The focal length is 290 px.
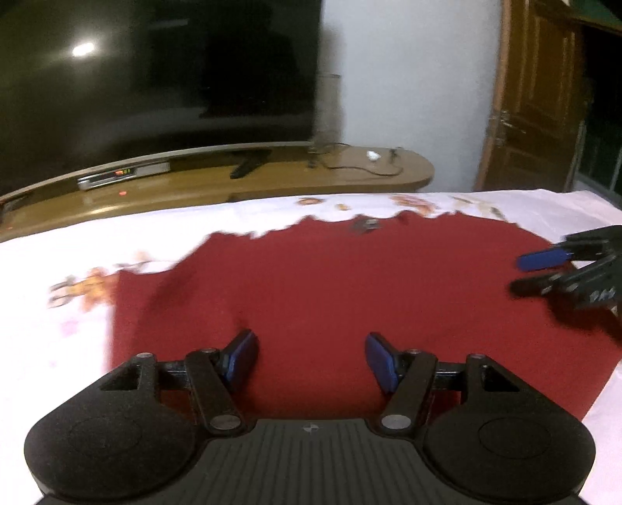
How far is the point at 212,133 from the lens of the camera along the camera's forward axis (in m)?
0.659

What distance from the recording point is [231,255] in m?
0.218

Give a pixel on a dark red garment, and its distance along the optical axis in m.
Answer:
(350,295), 0.193 m

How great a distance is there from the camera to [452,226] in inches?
11.64

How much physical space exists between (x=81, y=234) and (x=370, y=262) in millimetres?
307

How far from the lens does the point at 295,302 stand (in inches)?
7.26

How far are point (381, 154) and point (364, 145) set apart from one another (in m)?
0.167

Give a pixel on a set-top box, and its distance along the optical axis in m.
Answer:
[124,175], 0.632 m

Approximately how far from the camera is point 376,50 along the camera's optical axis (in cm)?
85.4

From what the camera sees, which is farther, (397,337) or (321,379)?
(397,337)

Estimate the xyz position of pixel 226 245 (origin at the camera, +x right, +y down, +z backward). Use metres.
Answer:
(-0.069, -0.019, -0.228)

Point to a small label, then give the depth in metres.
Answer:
(366, 225), 0.289 metres

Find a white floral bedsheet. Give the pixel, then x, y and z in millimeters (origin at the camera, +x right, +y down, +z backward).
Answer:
[117, 241], at (-194, -28, -242)

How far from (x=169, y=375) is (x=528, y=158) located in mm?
1734

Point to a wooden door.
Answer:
(544, 97)

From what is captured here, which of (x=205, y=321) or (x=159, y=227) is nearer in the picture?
(x=205, y=321)

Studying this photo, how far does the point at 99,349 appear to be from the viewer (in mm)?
141

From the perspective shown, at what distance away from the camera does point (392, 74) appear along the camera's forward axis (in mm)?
928

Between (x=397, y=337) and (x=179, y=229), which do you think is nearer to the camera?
(x=397, y=337)

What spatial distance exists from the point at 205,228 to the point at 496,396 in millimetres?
269

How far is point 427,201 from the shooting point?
0.390 m

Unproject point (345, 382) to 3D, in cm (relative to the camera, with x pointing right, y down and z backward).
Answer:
(1.5, 5.3, -13.1)

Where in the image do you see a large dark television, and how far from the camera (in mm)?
(156, 86), 530 mm
